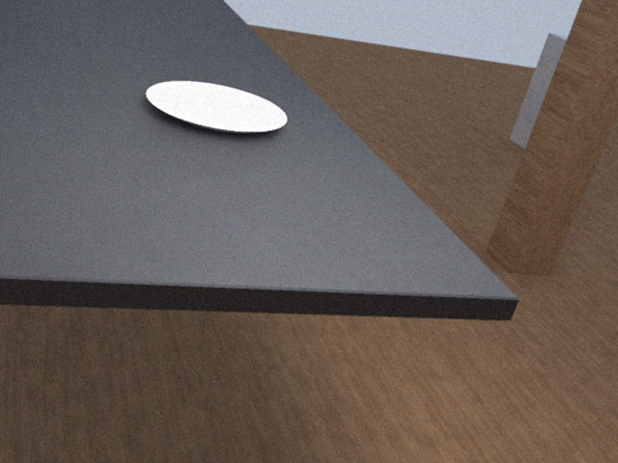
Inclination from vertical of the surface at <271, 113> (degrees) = 66
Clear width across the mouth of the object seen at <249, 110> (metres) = 0.21
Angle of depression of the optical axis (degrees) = 25
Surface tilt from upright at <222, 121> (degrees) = 90
